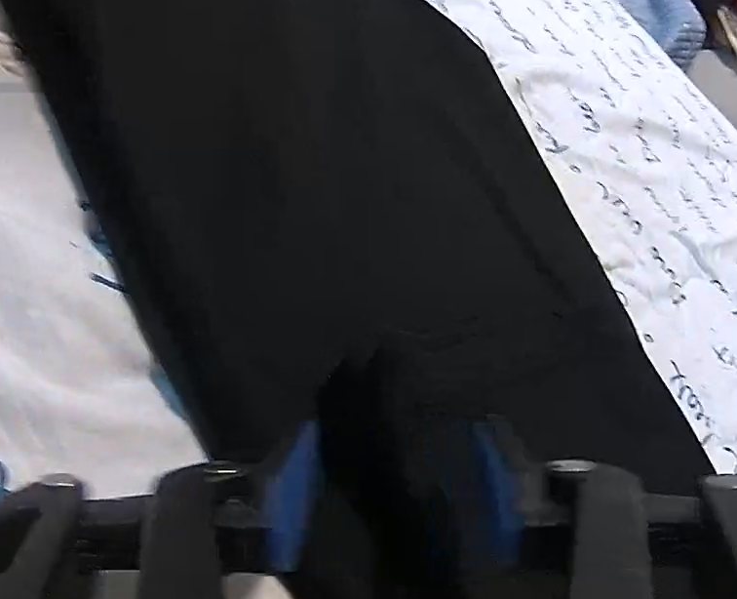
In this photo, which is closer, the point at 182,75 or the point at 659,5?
the point at 182,75

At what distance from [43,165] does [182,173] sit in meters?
0.038

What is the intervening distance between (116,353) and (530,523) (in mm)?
98

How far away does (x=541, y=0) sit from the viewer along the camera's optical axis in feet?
1.771

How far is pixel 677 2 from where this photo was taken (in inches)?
43.50

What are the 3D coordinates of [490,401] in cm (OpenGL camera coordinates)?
(3.1, -2.6, -18.6)

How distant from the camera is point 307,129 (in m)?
0.232

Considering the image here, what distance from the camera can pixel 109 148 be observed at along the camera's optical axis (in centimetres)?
17.6

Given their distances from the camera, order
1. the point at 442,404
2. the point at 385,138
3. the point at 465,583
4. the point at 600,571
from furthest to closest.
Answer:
the point at 385,138, the point at 442,404, the point at 465,583, the point at 600,571

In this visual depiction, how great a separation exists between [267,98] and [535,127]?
179 millimetres

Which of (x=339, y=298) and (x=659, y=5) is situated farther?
(x=659, y=5)

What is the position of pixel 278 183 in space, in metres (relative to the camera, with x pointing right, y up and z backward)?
(-0.026, 0.033, -0.208)

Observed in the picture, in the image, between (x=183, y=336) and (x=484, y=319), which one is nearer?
(x=183, y=336)

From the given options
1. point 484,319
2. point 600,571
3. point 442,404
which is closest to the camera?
point 600,571

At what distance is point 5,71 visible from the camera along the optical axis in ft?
0.572

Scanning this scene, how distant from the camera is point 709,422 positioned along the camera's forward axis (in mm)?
292

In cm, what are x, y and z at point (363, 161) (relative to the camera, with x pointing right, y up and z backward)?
(-0.2, 4.5, -23.9)

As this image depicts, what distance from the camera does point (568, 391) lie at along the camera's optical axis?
0.208 metres

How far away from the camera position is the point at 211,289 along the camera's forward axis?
170mm

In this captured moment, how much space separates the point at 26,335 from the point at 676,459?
193 millimetres

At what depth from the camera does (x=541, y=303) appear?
231mm

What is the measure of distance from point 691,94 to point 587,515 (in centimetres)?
73.4

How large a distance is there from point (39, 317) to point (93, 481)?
0.037 metres
